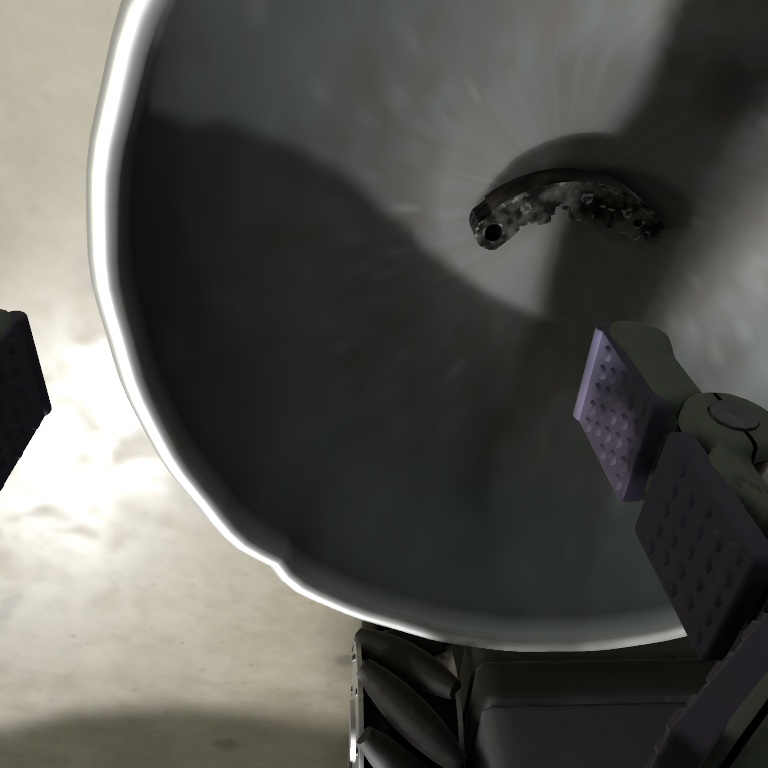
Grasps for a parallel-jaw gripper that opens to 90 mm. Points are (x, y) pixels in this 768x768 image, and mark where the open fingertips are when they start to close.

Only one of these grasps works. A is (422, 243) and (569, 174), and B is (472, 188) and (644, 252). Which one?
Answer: B

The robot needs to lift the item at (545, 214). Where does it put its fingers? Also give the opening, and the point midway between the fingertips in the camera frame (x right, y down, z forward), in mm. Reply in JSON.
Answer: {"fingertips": [[560, 234], [574, 143]], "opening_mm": 41, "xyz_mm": [81, -86, 313]}

